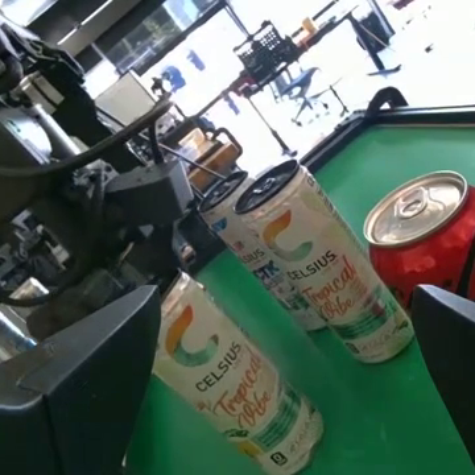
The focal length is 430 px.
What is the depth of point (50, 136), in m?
0.276
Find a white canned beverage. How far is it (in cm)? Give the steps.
Pixel: (213, 367)
Opposite edges: (199, 410), (260, 354)
Size in the image = sqrt((260 - 199)^2 + (410 - 354)^2) = 83 px
Actual size ≈ 5.1 cm
Distance from the camera = focal length * actual size / size in the image = 430 * 5.1 / 83 = 26.4 cm
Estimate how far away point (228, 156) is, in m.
2.353
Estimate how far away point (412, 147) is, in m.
0.596
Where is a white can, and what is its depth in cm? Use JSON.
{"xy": [234, 185], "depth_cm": 30.8}
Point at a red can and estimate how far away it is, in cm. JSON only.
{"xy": [436, 230], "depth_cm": 19.0}
